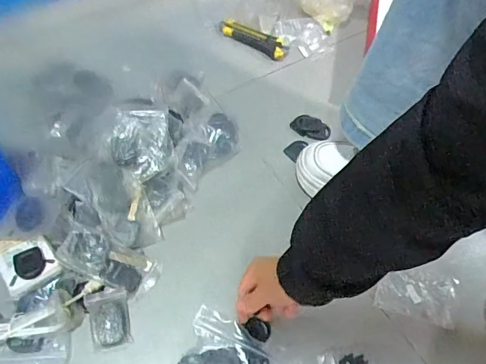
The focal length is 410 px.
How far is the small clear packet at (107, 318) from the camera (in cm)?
48.6
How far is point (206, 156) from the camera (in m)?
0.592
